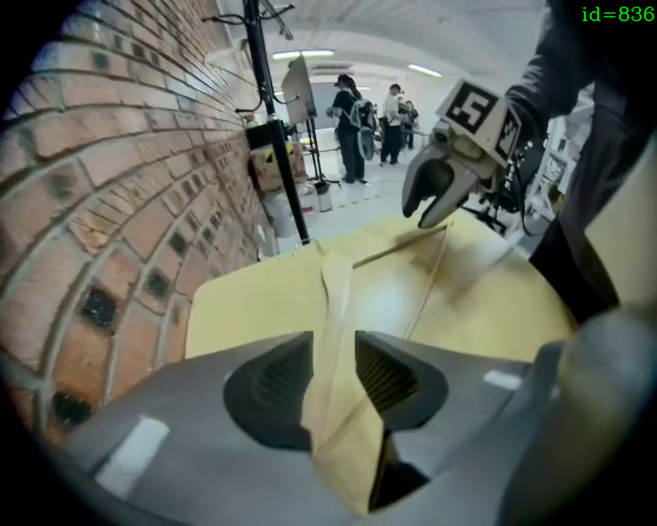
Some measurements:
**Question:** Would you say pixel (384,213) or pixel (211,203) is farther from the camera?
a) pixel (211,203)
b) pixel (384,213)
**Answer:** b

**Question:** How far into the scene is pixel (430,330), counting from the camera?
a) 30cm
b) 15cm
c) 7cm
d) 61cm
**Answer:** b

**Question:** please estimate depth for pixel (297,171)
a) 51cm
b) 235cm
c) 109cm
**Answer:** c

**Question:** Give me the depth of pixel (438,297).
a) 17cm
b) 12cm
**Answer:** a

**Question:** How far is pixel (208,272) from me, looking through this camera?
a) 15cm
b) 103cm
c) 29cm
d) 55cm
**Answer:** c

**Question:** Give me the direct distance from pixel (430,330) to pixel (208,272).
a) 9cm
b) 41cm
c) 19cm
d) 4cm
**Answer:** b

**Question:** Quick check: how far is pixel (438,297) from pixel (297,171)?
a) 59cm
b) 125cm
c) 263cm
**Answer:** b

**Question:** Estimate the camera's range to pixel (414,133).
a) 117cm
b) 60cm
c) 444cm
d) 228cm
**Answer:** d

